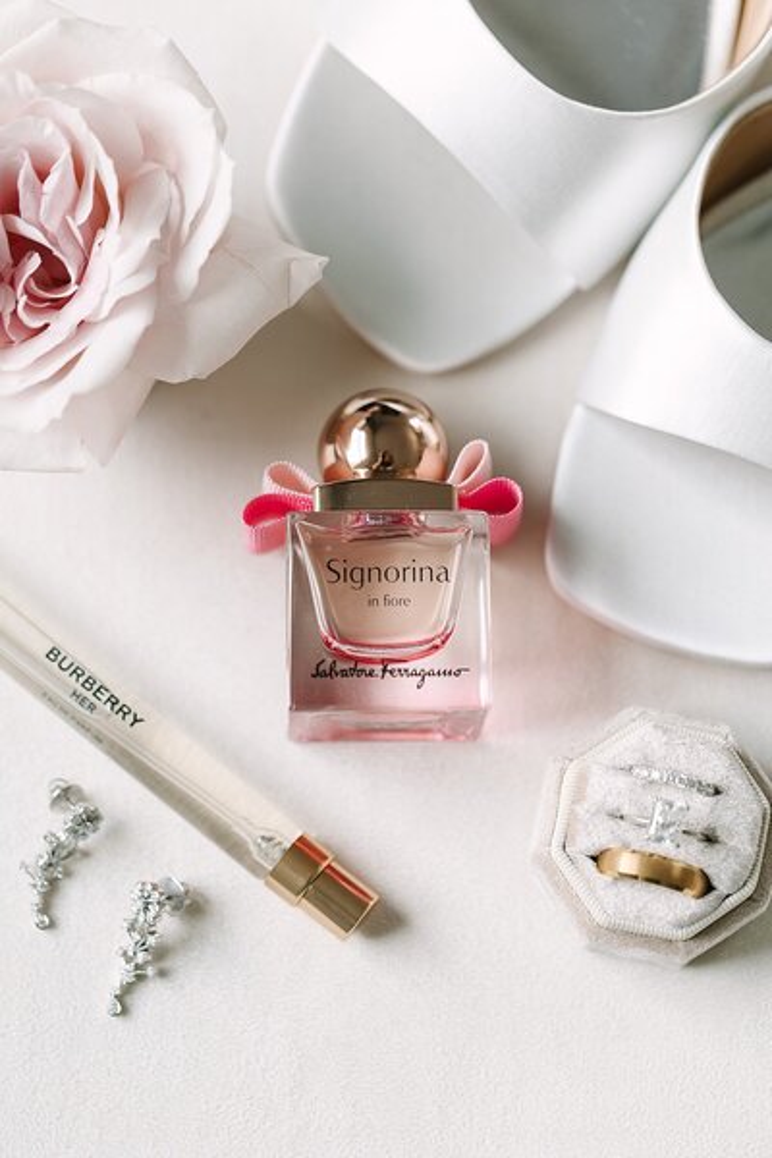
Compute the depth of the diamond earring at 60,844 in camera coordinates.
(A) 239 millimetres (B) 614 millimetres (C) 383 millimetres
C
What depth would a depth sensor at the camera report for the pink bow on perfume bottle at 462,477?
(A) 197 millimetres (B) 1425 millimetres (C) 381 millimetres (D) 737 millimetres
C
For this image, determine the depth of the perfume bottle at 388,585.
(A) 176 millimetres (B) 795 millimetres (C) 1687 millimetres (D) 374 millimetres
D
For this image, determine the depth of the diamond engagement ring at 668,823.
(A) 171 millimetres (B) 117 millimetres (C) 250 millimetres (D) 365 millimetres
D
Judge whether point 471,599 lies more than 200 millimetres away from the camera.
(A) No (B) Yes
B
